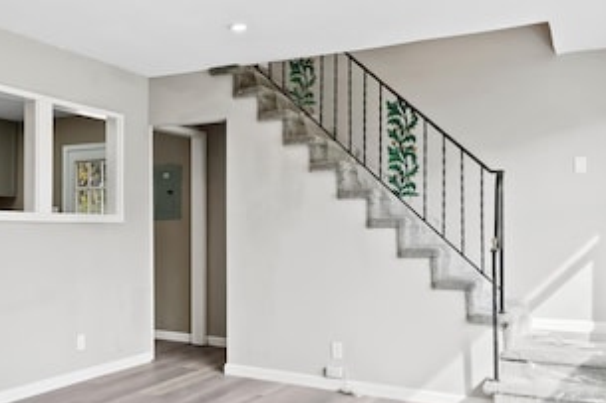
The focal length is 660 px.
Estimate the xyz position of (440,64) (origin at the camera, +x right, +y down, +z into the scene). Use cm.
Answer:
(109, -112, 582)

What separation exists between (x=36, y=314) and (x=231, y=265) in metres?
1.71

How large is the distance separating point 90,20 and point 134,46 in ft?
2.07

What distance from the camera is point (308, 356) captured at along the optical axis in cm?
522

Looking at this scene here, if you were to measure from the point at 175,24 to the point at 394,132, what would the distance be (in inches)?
86.9

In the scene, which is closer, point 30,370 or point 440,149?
point 30,370

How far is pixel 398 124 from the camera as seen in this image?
229 inches

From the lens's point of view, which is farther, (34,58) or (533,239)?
(533,239)

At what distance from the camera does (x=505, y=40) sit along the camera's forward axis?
5.60 m

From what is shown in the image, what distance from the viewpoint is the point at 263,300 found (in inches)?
214

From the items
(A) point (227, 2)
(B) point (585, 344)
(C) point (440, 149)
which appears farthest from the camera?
(C) point (440, 149)

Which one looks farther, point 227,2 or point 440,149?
point 440,149

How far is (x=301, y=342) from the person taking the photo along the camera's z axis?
5.25 meters

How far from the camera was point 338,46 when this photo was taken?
16.4 feet

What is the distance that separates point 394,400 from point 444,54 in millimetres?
2857

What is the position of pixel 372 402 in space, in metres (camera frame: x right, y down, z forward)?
(0.48, 1.44, 4.75)

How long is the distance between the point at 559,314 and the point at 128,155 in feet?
12.0

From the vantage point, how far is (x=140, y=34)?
455cm

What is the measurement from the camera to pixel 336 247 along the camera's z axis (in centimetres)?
518

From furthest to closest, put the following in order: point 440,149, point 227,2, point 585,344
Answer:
point 440,149 → point 585,344 → point 227,2

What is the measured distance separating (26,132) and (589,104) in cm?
416

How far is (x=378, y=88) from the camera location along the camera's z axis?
6046mm

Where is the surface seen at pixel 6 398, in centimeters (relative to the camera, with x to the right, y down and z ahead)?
(-202, 135, 418)
